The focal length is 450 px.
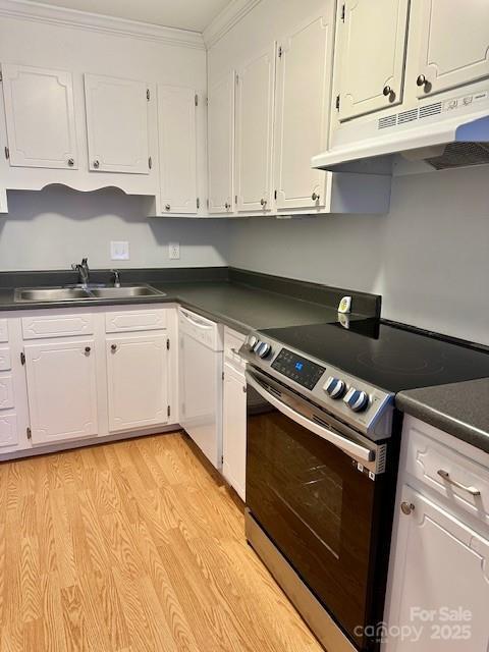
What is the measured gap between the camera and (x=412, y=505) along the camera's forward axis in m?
1.08

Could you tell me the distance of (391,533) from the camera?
1147 millimetres

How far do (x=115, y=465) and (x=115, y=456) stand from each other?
10cm

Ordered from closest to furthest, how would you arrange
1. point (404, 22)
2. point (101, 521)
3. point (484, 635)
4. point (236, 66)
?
point (484, 635) < point (404, 22) < point (101, 521) < point (236, 66)

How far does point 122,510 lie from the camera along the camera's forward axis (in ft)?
6.94

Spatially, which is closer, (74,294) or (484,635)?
(484,635)

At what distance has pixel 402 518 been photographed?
3.65 feet

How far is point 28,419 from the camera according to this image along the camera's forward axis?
8.18ft

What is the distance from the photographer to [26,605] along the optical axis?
62.4 inches

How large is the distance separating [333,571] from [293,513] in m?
0.24

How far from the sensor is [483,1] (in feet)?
3.69

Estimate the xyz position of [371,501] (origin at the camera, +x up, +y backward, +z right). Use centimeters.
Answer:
(-44, -113, 32)

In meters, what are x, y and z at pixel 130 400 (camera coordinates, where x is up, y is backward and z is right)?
(-0.45, -2.70, -0.68)

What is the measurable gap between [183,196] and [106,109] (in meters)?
0.67

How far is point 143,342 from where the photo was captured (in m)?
2.66

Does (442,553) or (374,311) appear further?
(374,311)

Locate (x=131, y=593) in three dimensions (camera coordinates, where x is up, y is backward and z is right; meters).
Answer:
(-0.98, -1.64, -0.41)

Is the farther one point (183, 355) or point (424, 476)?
point (183, 355)

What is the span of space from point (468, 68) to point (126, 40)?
224 centimetres

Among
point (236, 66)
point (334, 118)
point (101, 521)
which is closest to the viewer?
point (334, 118)

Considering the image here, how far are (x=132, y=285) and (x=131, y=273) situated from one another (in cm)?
9

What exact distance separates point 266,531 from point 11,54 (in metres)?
2.75

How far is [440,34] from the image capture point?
1244 mm
